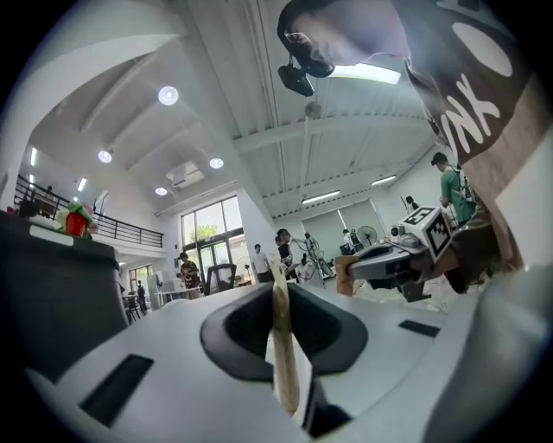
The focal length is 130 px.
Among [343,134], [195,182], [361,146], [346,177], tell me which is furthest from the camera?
[195,182]

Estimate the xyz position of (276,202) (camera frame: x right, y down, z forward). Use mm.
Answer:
(-41, -511, 3682)

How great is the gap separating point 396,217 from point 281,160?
5.641 metres

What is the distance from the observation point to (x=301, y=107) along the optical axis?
1428mm

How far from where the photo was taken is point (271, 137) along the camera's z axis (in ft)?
5.356

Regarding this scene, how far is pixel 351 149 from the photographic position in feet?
8.195

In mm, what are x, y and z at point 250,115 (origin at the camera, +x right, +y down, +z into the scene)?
(-359, -1341, 1383)

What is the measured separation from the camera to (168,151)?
3.958 meters

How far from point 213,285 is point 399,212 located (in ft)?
23.058

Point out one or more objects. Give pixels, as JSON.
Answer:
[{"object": "flat tan toothbrush", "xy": [282, 346]}]

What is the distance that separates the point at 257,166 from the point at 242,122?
936mm

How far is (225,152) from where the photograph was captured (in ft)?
5.084

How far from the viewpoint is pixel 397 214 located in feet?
15.138

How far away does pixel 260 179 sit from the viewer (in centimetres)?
273.6

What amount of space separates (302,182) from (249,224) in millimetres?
2960

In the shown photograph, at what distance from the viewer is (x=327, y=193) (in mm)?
3593

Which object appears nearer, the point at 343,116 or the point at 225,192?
the point at 343,116

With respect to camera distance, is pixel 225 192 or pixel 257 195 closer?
pixel 257 195
